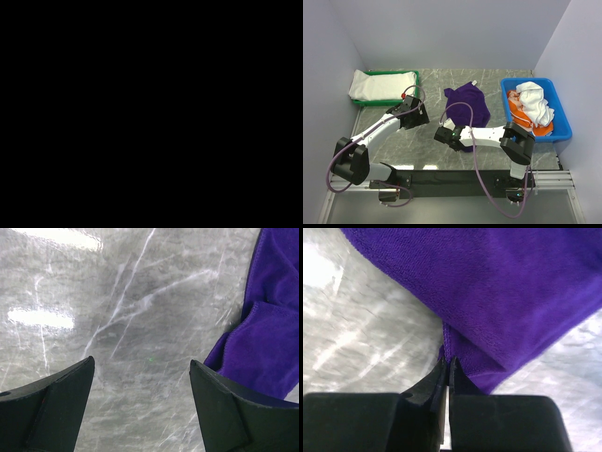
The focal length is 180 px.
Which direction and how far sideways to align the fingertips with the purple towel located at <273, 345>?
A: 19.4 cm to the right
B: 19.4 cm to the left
A
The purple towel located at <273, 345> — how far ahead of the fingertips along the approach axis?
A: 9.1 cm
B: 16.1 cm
A
